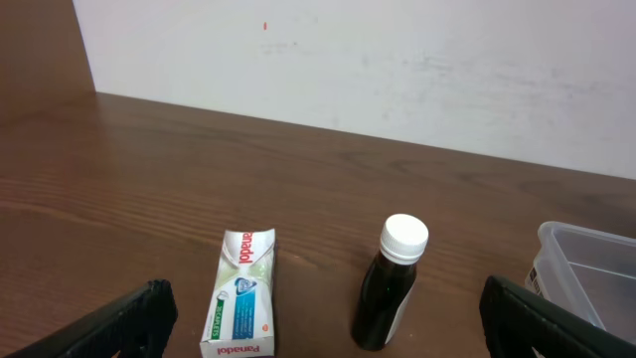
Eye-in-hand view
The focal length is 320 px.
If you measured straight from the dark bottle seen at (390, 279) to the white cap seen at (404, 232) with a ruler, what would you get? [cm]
It's about 3.6 cm.
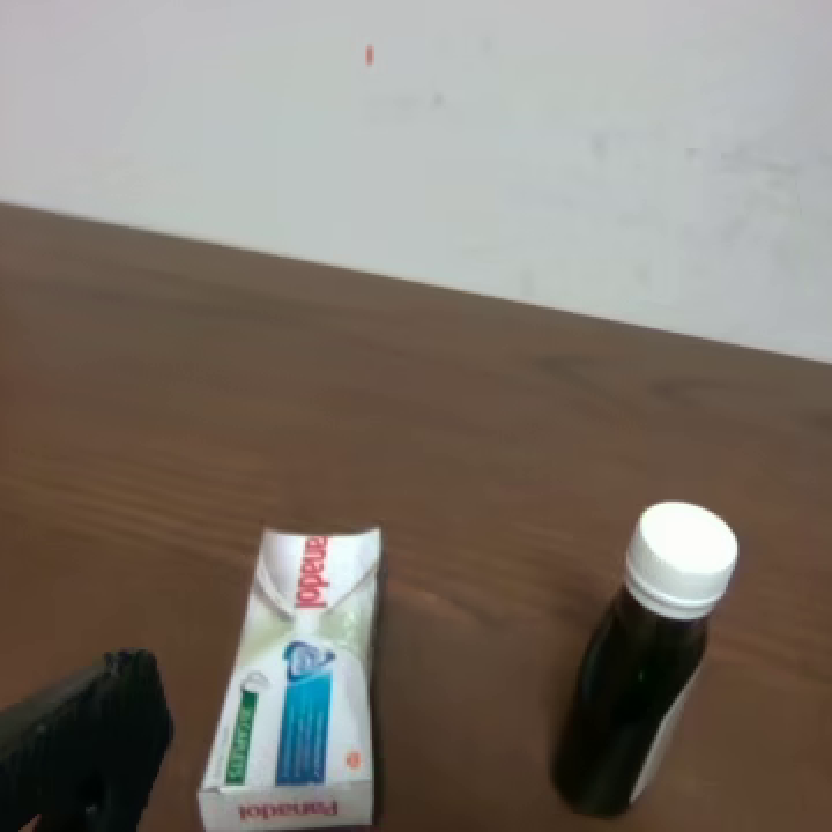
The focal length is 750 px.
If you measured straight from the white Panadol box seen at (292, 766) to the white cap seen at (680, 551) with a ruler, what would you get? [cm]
It's about 13.4 cm.
